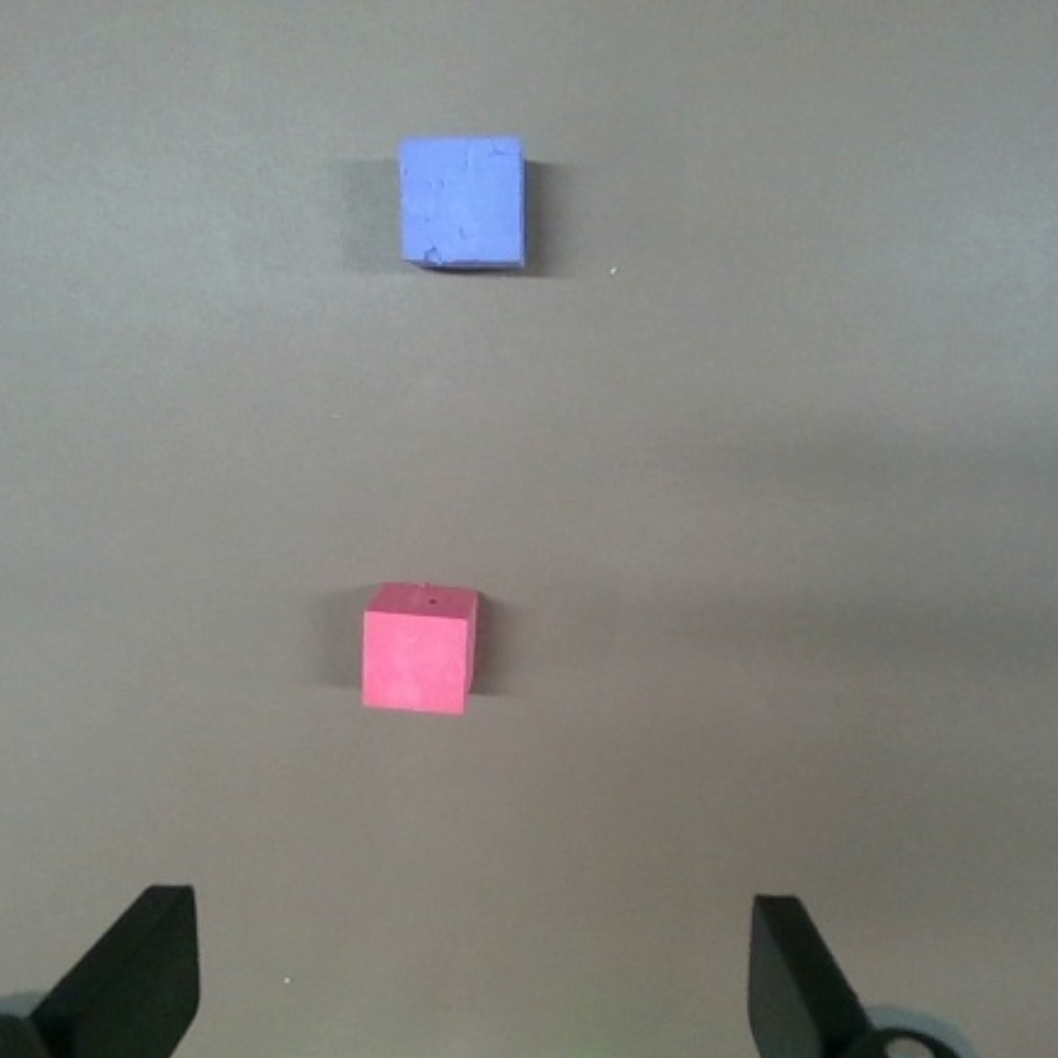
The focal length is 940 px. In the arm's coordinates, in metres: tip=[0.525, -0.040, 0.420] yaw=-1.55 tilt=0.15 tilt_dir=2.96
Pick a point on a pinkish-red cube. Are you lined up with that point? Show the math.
Pinkish-red cube: at (418, 646)
Going straight down, the gripper lands at: (537, 532)
Offset right in the picture ≈ -0.067 m
Offset up in the picture ≈ -0.056 m
Picture right, in the arm's axes = (cos(yaw), sin(yaw)) = (cos(-1.55), sin(-1.55)) = (0.021, -1.000)
Picture up, in the arm's axes = (-sin(yaw), cos(yaw)) = (1.000, 0.021)
Move = offset right × picture right + offset up × picture up = -0.067 × (0.021, -1.000) + (-0.056) × (1.000, 0.021) = (-0.057, 0.066) m
New position = tip + move = (0.525, -0.040) + (-0.057, 0.066) = (0.468, 0.026) m
Distance to move = √((-0.057)² + 0.066²) = 0.087 m
Lined up (within 0.02 m)? 0.087 ≥ 0.02, so no
